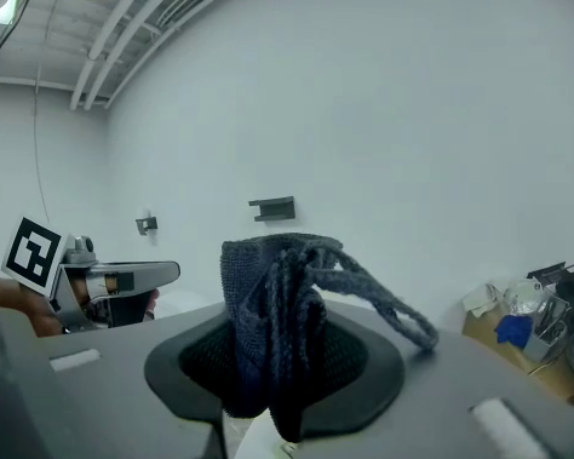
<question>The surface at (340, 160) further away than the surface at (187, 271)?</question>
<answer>nope</answer>
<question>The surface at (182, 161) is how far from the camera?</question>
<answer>1.001 m</answer>
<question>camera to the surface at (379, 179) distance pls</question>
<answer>0.623 m</answer>
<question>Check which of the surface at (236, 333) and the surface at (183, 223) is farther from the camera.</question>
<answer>the surface at (183, 223)</answer>
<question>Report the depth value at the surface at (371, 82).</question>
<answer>0.540 m</answer>
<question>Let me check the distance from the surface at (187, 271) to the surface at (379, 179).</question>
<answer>1.300 m</answer>
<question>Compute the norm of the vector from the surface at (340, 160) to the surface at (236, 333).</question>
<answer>0.709 m</answer>
